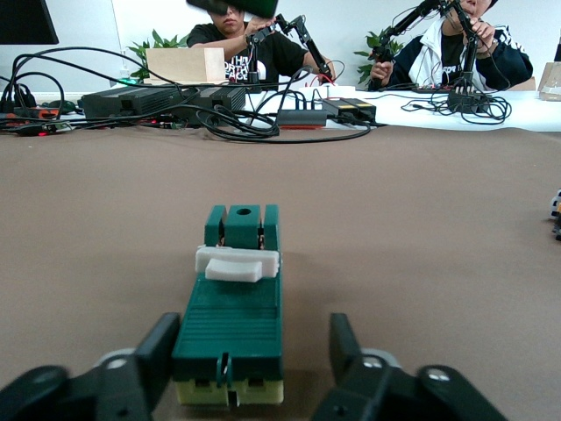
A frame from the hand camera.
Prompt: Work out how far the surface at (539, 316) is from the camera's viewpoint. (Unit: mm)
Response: around 187 mm

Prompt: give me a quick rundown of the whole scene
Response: A green plastic part with a white piece across it and a yellowish base sits on a brown surface, near two black gripper fingers. Behind it is a white table with black boxes, lots of tangled cables and small black robot arms. Two people are sitting at that table, with some green plants behind them.

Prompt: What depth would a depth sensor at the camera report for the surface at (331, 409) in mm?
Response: around 84 mm

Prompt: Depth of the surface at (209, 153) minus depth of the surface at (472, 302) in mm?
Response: around 279 mm

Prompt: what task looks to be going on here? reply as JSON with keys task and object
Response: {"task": "positioning the gripper at a part, likely to grasp or handle it", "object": "green plastic part with a white piece and yellowish base"}

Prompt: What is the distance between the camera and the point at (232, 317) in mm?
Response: around 147 mm

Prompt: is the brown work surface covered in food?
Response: No, no food on it.

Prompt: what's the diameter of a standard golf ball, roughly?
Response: About 43 mm

